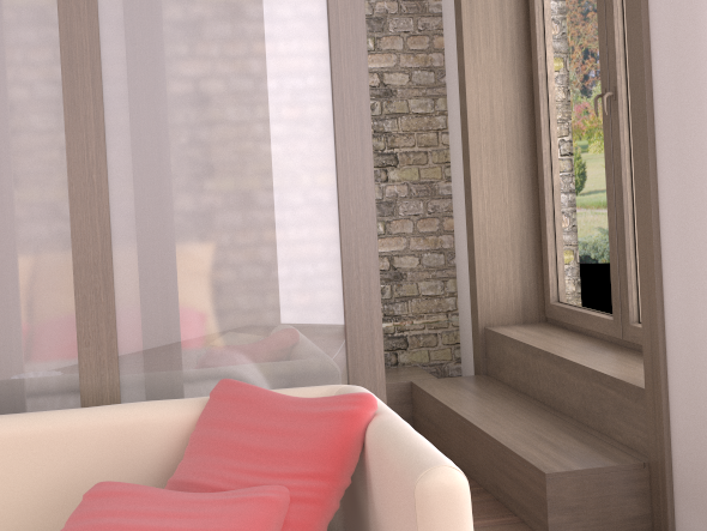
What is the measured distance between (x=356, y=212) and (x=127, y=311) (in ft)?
2.14

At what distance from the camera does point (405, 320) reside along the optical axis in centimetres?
584

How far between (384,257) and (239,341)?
302 cm

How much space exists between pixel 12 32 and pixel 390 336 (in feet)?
11.3

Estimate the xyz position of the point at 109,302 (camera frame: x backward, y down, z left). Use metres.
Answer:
(-2.73, 0.09, 0.63)

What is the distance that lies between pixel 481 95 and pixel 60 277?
3111mm

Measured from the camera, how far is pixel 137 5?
8.88ft

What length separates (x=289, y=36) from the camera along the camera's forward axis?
2.79 m

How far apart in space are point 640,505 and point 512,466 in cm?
48

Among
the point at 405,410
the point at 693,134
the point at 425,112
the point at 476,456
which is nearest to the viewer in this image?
the point at 693,134

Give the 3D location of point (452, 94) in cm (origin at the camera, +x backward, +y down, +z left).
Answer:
(-570, -93, -53)

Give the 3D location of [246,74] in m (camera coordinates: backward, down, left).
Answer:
(-2.77, -0.50, 0.28)

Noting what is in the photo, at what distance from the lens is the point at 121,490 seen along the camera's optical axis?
2271 millimetres

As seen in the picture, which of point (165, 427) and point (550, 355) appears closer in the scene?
point (165, 427)

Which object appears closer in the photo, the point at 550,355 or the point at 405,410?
the point at 550,355

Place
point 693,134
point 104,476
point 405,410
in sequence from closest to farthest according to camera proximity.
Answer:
point 104,476 → point 693,134 → point 405,410

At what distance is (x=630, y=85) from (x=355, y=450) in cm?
193

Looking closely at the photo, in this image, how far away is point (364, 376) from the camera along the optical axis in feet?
9.45

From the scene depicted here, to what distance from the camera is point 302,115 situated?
2.81m

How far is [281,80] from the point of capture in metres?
2.79

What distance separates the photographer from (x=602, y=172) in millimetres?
4725

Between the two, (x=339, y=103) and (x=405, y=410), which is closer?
(x=339, y=103)

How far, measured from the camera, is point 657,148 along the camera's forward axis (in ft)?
11.5
